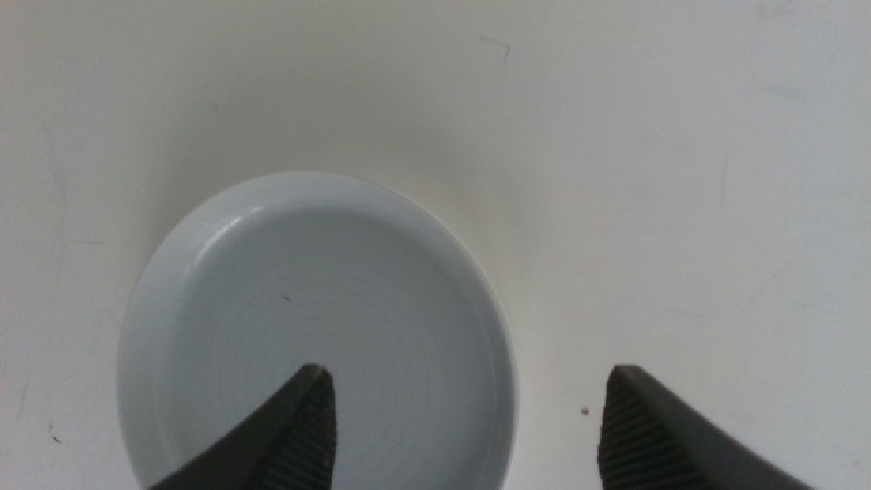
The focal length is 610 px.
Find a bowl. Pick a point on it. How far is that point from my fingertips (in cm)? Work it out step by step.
Where the fingertips would meet: at (469, 407), depth ≈ 11.9 cm
Bowl: at (321, 339), depth ≈ 27.1 cm
Ahead = object depth − fingertip depth = 27.1 − 11.9 = 15.2 cm
Right of the fingertips ≈ -5.7 cm
Down from the fingertips ≈ 1.1 cm
Distance = √(ahead² + right² + down²) = √(15.2² + (-5.7)² + 1.1²) = 16.3 cm
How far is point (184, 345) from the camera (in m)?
0.275
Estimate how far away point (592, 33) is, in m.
0.265
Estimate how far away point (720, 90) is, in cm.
25.3
